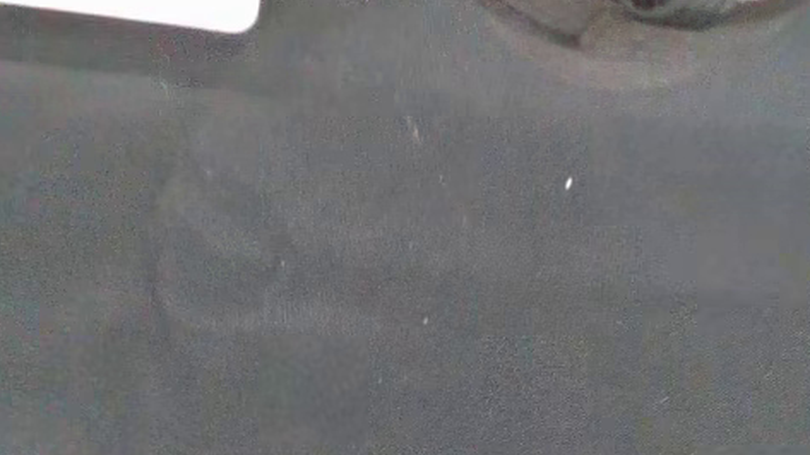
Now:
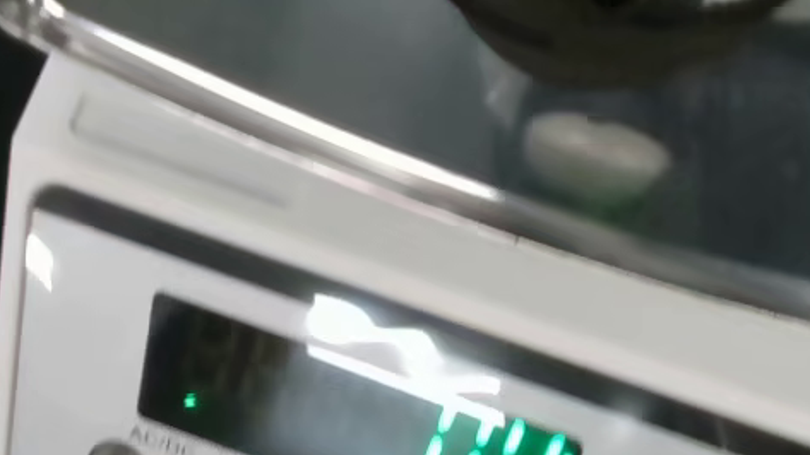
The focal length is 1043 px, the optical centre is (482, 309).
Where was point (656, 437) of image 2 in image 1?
out of view
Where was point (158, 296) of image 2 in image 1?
out of view
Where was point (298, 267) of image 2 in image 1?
out of view
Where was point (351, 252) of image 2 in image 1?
out of view
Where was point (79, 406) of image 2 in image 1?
out of view
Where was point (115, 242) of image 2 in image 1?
out of view
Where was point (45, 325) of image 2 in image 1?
out of view
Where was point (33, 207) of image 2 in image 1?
out of view
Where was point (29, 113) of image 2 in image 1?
out of view
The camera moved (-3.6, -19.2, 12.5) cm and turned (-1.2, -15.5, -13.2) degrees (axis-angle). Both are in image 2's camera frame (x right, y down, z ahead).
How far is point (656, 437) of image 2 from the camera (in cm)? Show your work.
In image 1: out of view, so can't triangulate
Depth by eye: about 15.9 cm
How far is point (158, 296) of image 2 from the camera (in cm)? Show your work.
In image 1: out of view, so can't triangulate
Depth by eye: about 17.3 cm
